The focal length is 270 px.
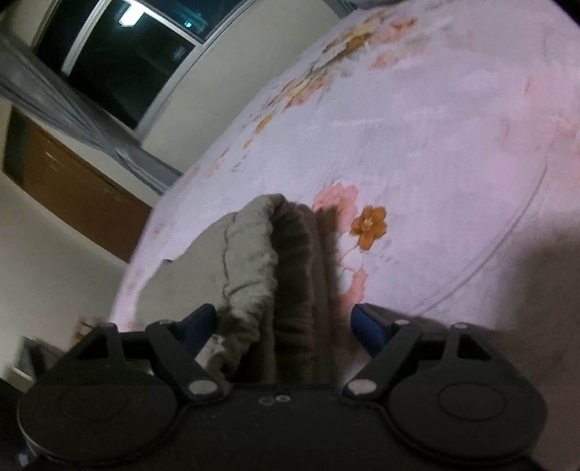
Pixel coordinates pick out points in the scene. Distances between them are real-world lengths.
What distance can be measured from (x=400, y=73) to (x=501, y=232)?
9.60 inches

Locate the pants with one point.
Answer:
(286,261)

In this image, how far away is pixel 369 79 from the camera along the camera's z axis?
0.289 m

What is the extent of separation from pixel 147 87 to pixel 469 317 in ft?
6.507

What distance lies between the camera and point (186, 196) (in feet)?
2.634

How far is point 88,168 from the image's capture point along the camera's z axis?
163.2 centimetres

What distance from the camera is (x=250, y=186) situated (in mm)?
377

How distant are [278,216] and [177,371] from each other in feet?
0.389

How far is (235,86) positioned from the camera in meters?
1.390

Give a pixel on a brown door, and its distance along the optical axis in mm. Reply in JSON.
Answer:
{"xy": [73, 192], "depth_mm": 1754}

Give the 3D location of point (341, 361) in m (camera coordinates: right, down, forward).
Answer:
(0.026, 0.055, 0.120)

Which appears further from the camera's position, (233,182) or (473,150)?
(233,182)

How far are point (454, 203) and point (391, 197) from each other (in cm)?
4.6

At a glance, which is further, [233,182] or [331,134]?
[233,182]

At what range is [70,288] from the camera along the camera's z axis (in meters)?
1.836

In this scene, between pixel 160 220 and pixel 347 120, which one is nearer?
pixel 347 120

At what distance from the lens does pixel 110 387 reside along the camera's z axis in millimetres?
47

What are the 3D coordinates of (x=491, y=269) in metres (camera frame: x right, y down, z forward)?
(0.090, 0.010, 0.095)

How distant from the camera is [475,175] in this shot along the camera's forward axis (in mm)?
122
